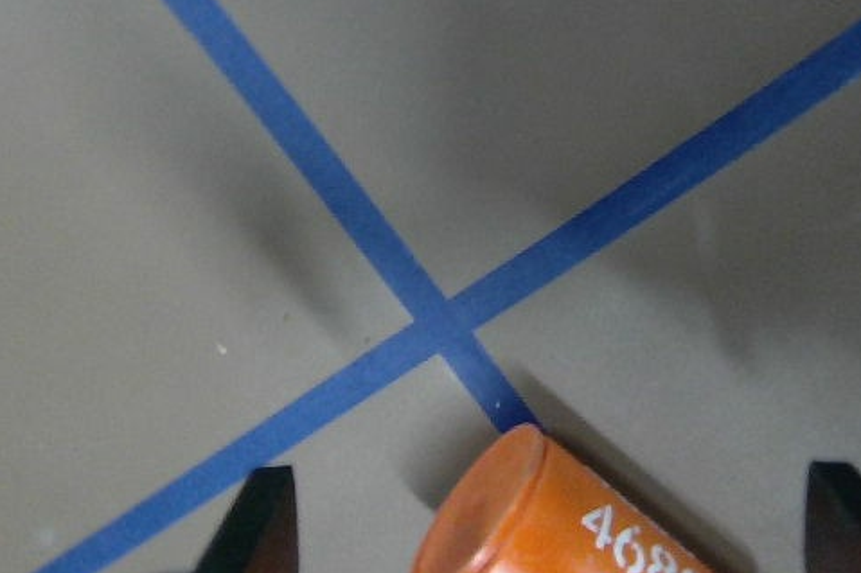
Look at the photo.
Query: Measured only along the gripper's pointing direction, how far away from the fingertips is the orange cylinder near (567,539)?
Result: 0.3 inches
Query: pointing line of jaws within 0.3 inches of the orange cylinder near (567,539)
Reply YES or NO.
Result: NO
